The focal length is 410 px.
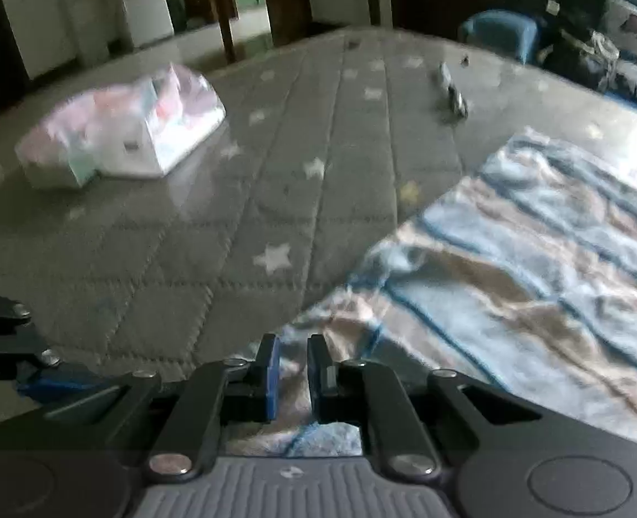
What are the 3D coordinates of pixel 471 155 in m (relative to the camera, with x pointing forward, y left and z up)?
(0.300, -0.121, 0.080)

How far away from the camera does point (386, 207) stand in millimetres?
264

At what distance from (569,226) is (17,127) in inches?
150.13

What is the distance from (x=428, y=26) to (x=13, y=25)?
427.5 cm

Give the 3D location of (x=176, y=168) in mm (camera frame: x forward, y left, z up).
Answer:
(328, 120, 76)

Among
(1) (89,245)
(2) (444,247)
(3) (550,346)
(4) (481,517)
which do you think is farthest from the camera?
(1) (89,245)

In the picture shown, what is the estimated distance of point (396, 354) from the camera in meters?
0.169

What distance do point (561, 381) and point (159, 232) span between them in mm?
261

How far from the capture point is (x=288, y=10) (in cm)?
276.7

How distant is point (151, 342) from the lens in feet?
0.669

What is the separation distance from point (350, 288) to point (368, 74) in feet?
1.074

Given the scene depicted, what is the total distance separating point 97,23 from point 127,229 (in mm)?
4813

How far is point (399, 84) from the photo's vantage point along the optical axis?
0.410 meters

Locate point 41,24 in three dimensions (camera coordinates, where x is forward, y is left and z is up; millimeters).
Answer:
(3261, 3062, 2620)

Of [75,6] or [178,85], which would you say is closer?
[178,85]

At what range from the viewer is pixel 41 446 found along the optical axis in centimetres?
5.2

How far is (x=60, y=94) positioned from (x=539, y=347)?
4158mm

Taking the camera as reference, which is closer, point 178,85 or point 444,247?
point 444,247

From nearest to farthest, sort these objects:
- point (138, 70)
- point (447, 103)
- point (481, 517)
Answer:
point (481, 517) < point (447, 103) < point (138, 70)

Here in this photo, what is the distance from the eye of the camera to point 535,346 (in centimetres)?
17.9

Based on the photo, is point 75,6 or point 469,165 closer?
point 469,165

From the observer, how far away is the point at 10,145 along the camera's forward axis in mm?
2421

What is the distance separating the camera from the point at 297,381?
176mm
